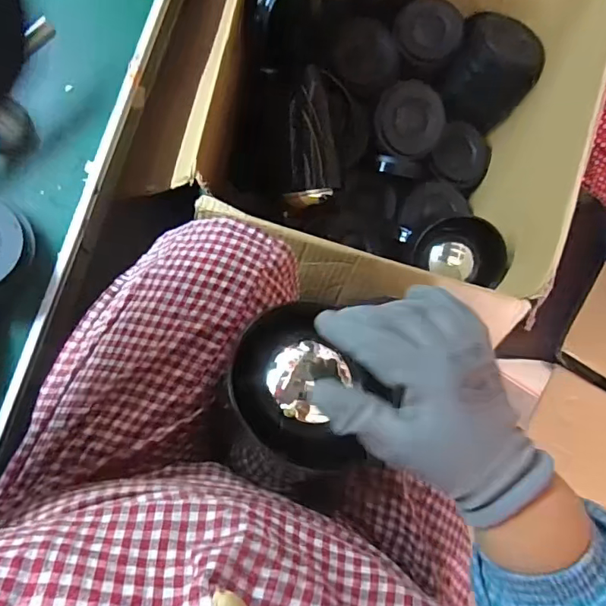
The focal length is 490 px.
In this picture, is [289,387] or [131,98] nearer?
[289,387]

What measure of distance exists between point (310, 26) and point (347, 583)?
710 mm

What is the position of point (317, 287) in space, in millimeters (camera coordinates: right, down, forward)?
(15, -18, 621)

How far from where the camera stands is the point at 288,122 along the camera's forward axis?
0.762 meters

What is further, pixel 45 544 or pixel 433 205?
pixel 433 205

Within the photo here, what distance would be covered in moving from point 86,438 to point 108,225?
0.384m

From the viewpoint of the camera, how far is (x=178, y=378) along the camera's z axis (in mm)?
398

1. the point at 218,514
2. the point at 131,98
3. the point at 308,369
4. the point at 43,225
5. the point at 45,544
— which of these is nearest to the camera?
the point at 45,544

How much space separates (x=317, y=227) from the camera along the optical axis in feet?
2.668

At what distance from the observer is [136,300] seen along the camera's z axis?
1.390 feet

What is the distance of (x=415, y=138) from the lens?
2.834 feet

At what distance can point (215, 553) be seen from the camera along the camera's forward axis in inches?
9.53

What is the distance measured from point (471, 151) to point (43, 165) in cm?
73.3

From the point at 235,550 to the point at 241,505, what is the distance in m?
0.042

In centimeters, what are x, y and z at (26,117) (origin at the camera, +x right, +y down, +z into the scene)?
(-29.4, -19.5, 50.6)

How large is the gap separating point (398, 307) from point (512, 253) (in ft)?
1.522

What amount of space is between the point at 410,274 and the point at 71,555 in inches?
18.09

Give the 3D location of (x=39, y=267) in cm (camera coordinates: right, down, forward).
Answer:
(-26.9, -3.5, 48.4)

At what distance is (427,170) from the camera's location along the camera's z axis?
0.897 meters

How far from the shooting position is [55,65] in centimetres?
51.8

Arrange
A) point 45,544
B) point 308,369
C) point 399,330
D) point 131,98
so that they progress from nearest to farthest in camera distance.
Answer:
point 45,544 < point 399,330 < point 308,369 < point 131,98

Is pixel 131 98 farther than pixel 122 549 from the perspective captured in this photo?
Yes

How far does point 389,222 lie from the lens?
2.796ft
